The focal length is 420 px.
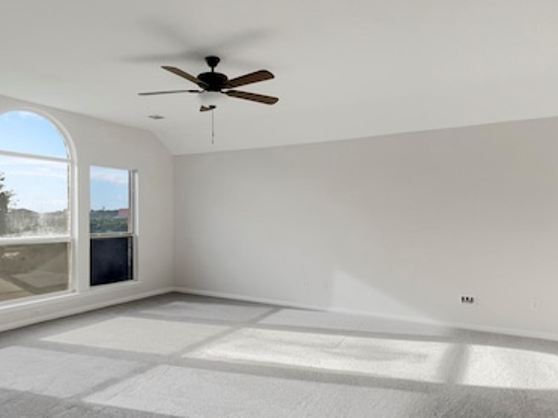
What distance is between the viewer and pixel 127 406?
305cm

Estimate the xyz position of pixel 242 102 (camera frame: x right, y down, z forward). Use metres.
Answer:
(-0.46, -1.31, 5.24)

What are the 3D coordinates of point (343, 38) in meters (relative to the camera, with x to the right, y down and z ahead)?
(0.50, -1.34, 3.39)

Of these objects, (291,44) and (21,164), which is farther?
(21,164)

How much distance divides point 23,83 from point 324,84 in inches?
128

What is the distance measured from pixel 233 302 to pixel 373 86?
391 cm

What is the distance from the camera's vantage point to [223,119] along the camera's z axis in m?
6.19

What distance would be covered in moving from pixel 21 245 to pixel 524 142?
20.5ft

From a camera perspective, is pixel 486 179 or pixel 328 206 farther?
pixel 328 206

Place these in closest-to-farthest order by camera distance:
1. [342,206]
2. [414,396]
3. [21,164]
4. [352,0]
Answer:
[352,0]
[414,396]
[21,164]
[342,206]

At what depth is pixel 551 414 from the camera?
10.2 feet

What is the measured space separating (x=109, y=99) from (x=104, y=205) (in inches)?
76.6

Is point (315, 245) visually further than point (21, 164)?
Yes

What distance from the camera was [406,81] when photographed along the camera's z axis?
4501 mm

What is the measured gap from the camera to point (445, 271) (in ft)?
18.1

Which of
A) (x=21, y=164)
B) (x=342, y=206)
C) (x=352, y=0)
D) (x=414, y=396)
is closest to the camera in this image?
(x=352, y=0)

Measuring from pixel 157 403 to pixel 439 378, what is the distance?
2.37 metres

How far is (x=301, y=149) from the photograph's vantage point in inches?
256

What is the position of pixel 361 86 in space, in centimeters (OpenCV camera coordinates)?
(87, -132, 466)

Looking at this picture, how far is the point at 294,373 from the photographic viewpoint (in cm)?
379

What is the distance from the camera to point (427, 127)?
556 cm

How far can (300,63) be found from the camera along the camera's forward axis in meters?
3.96

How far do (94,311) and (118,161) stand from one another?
7.53 feet
